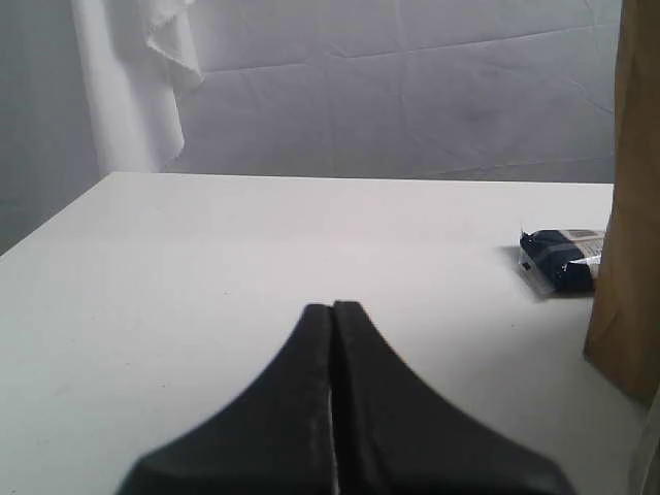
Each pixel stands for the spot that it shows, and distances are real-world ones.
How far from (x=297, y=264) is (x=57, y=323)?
214 millimetres

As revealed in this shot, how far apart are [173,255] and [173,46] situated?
46.4 cm

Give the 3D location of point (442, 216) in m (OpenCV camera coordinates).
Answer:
(0.130, -0.010, 0.575)

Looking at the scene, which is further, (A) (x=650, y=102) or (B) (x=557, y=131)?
(B) (x=557, y=131)

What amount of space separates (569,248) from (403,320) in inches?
6.38

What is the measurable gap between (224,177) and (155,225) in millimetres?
143

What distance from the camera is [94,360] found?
394 millimetres

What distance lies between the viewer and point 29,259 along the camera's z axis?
20.55 inches

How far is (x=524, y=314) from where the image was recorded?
0.420 meters

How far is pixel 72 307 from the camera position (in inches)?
17.74

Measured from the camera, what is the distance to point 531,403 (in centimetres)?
34.1

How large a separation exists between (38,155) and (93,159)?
11.0 centimetres

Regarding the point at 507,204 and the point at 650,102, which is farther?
the point at 507,204

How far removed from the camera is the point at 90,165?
3.039ft

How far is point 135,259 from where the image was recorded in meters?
0.518

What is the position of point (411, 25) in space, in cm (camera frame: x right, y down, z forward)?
(14.3, -33.9, 86.9)

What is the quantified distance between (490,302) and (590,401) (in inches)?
4.44

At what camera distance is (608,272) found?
0.329 m

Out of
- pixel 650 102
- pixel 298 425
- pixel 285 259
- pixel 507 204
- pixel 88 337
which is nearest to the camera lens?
pixel 298 425

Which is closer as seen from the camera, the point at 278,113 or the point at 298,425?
the point at 298,425

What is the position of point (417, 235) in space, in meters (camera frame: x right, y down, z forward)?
(0.095, 0.012, 0.539)

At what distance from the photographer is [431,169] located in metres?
0.979

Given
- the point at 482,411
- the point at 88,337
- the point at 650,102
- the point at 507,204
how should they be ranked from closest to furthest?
the point at 650,102 → the point at 482,411 → the point at 88,337 → the point at 507,204
